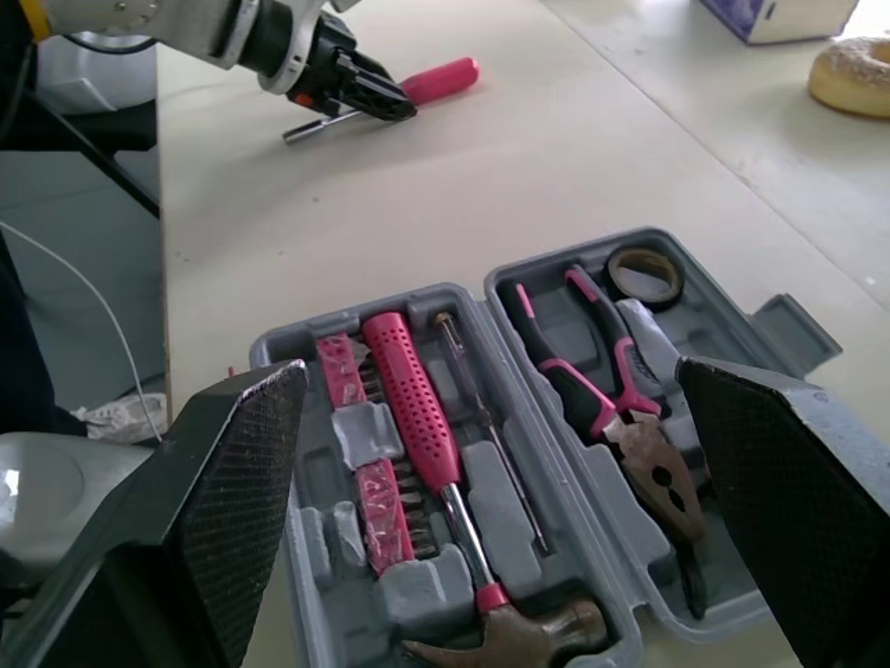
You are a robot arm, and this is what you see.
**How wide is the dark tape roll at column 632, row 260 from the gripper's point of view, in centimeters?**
4.3 centimeters.

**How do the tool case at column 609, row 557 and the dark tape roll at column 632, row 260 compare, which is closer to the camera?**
The tool case.

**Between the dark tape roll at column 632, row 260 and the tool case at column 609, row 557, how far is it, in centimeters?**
17.3 centimeters.

